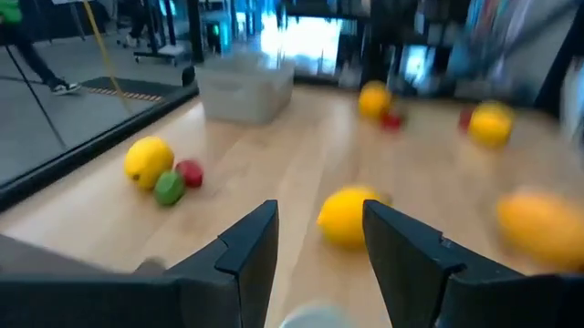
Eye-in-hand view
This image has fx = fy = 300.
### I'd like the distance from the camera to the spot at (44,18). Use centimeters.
391.1cm

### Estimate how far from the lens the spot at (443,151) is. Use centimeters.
46.4cm

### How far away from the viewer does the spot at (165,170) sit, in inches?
13.4in

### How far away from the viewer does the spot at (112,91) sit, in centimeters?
321.9cm

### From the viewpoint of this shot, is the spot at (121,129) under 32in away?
yes

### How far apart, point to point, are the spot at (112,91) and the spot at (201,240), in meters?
3.620m

